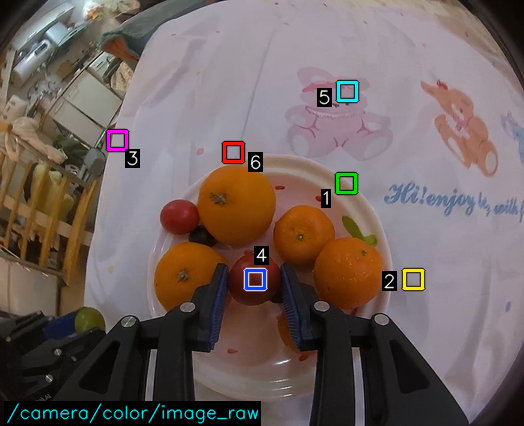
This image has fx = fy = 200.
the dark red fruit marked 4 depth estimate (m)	0.110
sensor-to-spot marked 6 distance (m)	0.201
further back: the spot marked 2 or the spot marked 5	spot marked 5
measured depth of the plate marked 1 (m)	0.137
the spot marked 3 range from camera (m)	0.277
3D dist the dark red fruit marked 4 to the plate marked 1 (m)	0.095
